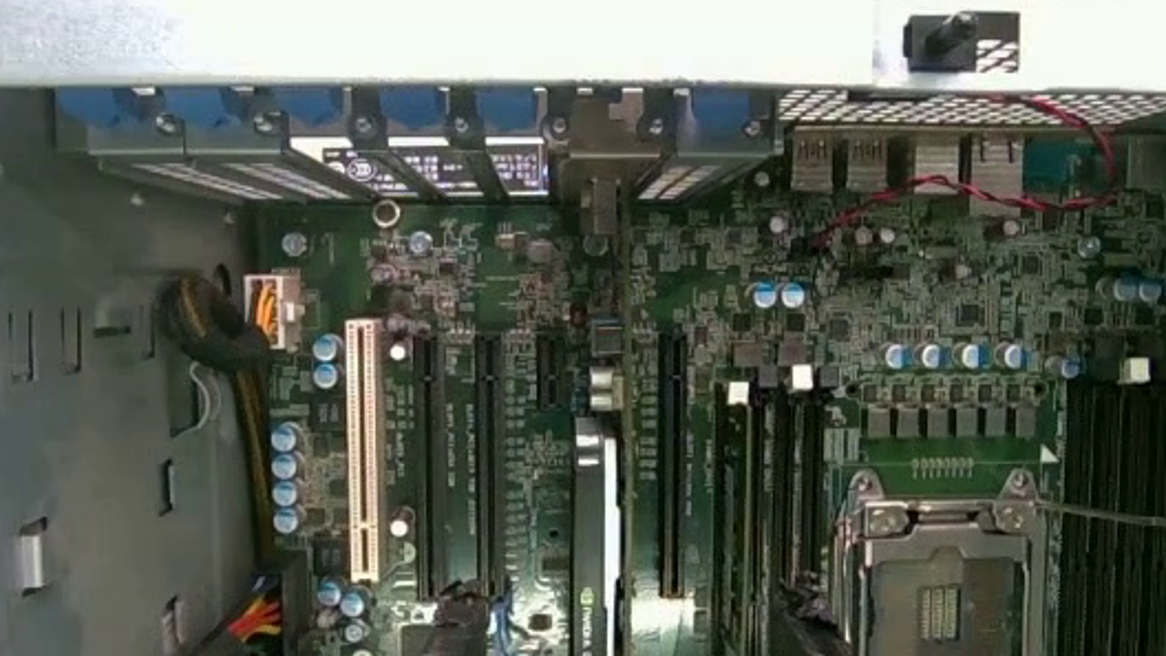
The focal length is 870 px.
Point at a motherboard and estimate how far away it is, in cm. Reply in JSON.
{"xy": [782, 385], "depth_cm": 28.9}
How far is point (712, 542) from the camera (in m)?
0.300
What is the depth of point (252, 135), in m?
0.180
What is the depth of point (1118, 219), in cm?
30.0
